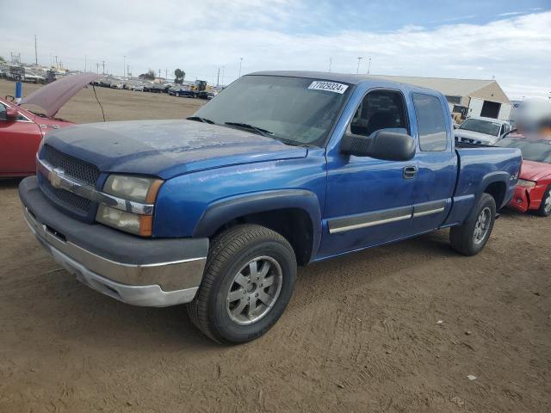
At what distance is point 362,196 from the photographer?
142 inches

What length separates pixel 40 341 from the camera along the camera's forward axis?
2934 mm

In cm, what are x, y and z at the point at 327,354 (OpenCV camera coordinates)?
(36, 103, 313)

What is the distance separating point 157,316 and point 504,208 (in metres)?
7.58

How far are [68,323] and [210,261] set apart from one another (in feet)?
4.05

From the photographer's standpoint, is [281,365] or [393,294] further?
[393,294]

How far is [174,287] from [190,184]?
60 centimetres

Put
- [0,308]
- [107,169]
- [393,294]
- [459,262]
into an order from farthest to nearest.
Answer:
1. [459,262]
2. [393,294]
3. [0,308]
4. [107,169]

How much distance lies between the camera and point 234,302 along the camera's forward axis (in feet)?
10.1

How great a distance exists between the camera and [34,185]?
11.2 feet

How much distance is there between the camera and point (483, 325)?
379cm

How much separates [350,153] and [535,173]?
619 centimetres

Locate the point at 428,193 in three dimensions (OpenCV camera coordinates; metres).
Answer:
(1.46, -0.13, 4.30)

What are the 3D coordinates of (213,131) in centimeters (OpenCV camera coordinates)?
(-49, -59, 352)

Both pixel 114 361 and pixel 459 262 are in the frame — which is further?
pixel 459 262

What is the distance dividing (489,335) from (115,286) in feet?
9.56

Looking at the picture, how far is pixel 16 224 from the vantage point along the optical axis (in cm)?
509

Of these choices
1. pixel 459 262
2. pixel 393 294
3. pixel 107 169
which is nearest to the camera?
pixel 107 169

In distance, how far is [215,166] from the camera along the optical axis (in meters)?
2.71

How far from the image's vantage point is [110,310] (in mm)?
3400

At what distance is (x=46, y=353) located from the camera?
2818 millimetres

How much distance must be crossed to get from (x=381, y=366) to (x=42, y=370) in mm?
2137
